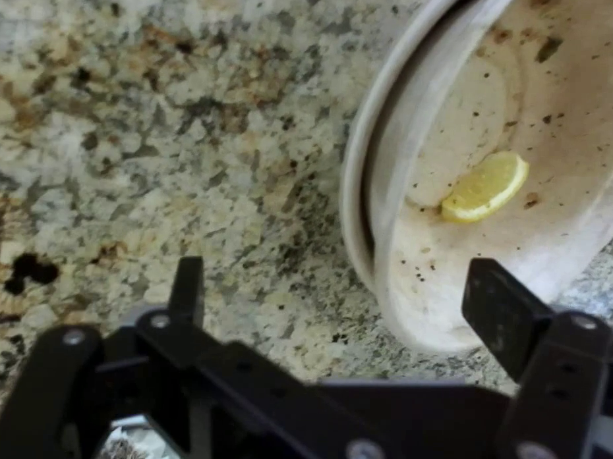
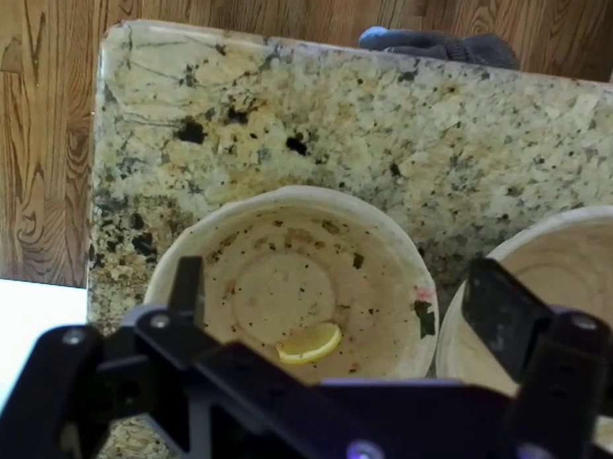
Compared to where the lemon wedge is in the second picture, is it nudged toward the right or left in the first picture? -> Right
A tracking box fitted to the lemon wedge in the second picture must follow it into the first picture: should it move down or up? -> Up
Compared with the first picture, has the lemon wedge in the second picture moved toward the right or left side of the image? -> Left
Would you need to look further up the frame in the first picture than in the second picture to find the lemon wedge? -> Yes
